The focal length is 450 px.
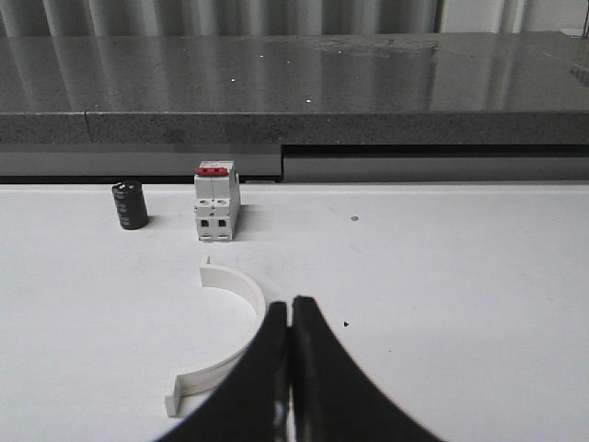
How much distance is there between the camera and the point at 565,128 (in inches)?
20.50

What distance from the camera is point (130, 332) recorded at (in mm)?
360

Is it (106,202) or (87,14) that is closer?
(106,202)

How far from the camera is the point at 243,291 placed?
0.391 m

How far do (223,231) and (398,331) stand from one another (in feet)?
0.659

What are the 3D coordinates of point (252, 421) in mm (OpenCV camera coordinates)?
(-6, 30, 65)

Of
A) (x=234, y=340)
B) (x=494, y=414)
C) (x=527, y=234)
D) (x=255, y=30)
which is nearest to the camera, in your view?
(x=494, y=414)

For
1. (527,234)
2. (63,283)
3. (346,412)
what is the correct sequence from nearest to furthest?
(346,412) → (63,283) → (527,234)

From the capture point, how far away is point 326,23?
0.982 metres

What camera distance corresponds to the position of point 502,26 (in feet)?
3.311

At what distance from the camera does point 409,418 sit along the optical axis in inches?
2.61

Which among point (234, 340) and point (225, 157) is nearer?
point (234, 340)

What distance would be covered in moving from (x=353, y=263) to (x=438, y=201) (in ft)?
0.542

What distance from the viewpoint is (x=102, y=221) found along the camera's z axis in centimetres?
51.3

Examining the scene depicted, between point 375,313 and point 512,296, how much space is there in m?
0.120

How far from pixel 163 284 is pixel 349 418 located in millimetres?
372

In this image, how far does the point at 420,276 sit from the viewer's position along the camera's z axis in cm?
41.4

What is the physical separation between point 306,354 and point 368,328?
0.286 metres

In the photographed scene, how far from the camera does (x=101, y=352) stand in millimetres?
343

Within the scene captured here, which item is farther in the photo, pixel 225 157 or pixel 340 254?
pixel 225 157

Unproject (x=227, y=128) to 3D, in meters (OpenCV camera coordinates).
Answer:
(-0.076, -0.097, 0.537)

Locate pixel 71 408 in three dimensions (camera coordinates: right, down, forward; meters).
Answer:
(-0.145, 0.130, 0.301)

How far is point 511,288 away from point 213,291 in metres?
0.261
